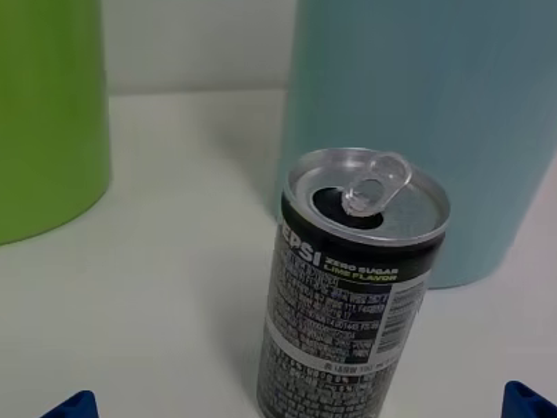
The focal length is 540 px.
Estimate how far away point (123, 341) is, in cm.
24.2
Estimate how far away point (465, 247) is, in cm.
28.5
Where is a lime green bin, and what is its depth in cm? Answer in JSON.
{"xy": [33, 14], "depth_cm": 23.3}
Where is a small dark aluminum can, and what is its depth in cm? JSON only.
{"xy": [346, 308], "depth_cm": 16.1}
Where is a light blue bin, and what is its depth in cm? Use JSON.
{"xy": [459, 14], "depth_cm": 21.1}
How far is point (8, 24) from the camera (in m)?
0.228
